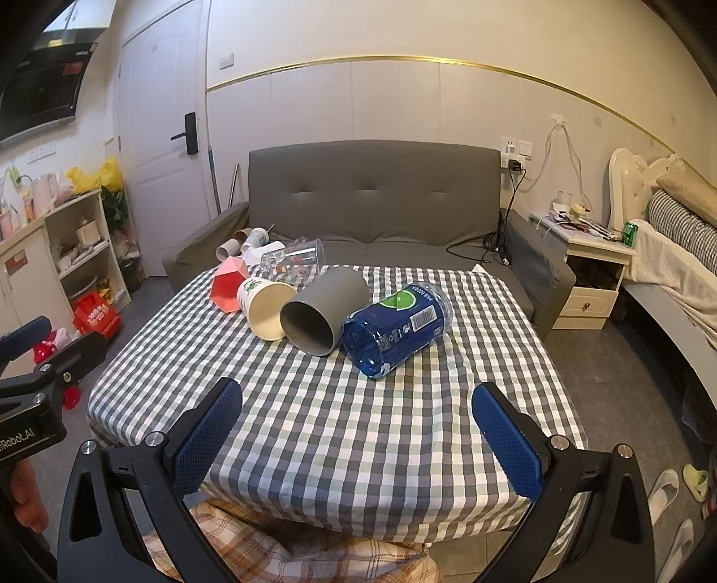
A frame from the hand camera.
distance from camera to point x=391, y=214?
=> The depth is 112.7 cm.
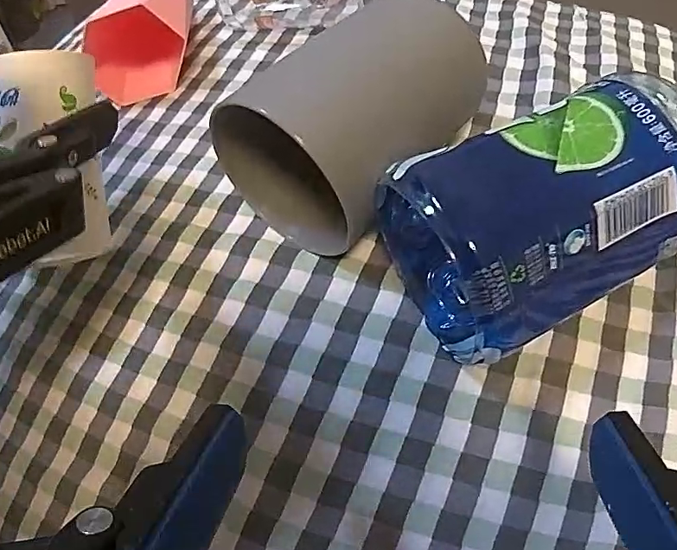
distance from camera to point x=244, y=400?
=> The depth is 18.2 cm.
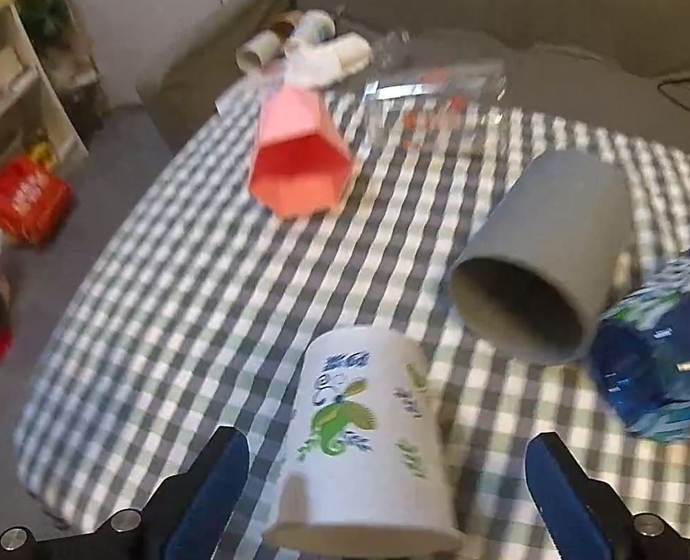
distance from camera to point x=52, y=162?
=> The depth is 137.6 cm.
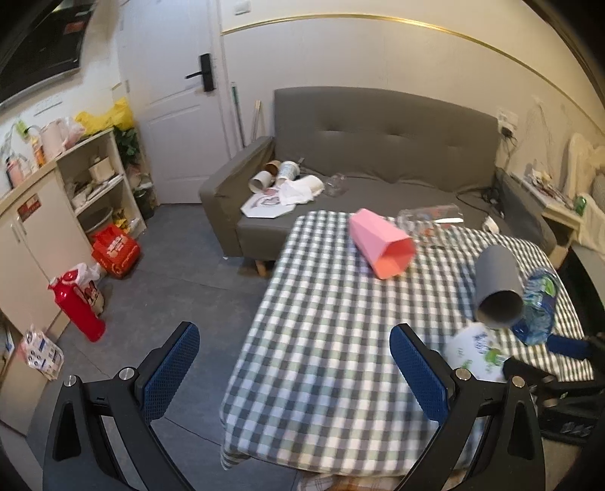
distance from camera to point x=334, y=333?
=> The depth is 24.1 cm.
